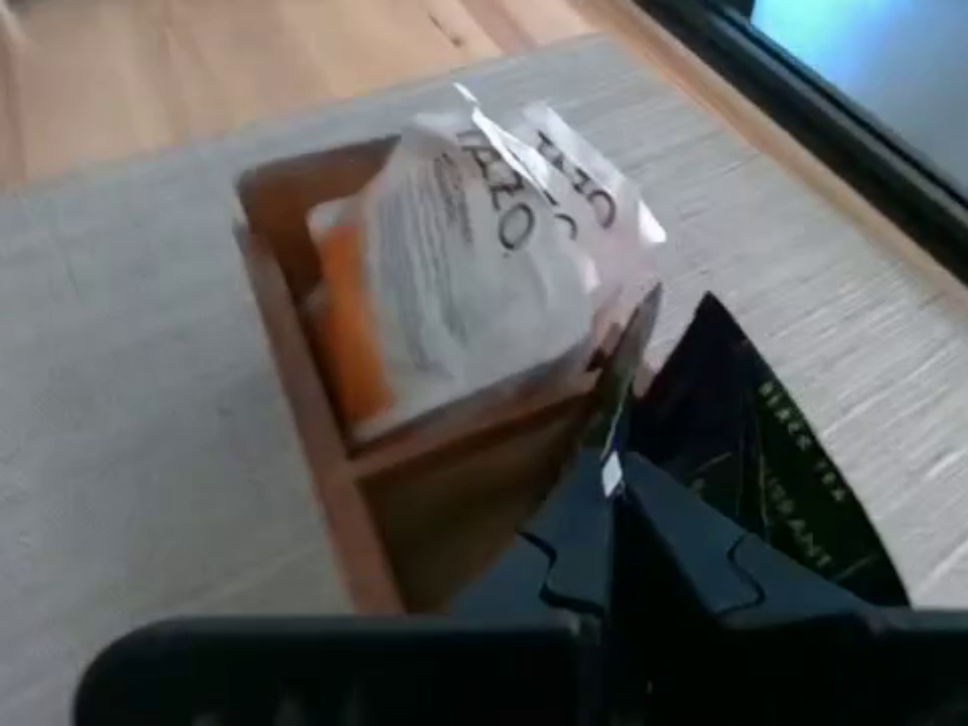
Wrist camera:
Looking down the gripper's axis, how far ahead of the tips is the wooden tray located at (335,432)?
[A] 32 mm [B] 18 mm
[A]
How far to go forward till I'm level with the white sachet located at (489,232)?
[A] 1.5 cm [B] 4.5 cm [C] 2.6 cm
[B]
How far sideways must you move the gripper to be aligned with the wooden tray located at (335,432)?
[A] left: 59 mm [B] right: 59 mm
[A]
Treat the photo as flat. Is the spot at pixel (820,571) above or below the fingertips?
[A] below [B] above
[A]
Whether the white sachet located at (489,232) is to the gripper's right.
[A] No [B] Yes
[A]
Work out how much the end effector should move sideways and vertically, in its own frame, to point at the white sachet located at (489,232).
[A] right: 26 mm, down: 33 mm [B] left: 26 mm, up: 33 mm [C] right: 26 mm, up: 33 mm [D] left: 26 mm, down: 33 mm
[B]
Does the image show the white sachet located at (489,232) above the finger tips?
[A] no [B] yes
[B]
